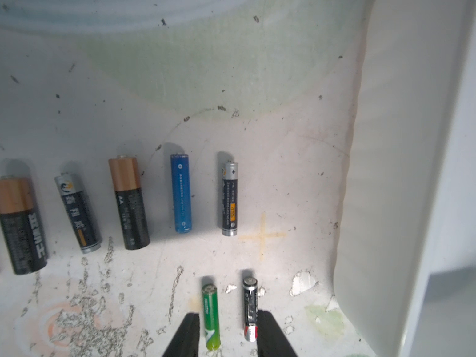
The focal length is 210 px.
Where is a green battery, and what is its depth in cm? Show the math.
Pixel: (208, 290)
Endpoints: (209, 283), (213, 349)
Span in the image = sqrt((213 - 209)**2 + (349 - 283)**2) = 66 px
Real span ~ 4.4 cm
Depth = focal length * real span / span in the image = 210 * 4.4 / 66 = 14.0 cm
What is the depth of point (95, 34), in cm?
10.5
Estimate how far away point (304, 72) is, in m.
0.123
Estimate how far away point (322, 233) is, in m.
0.148
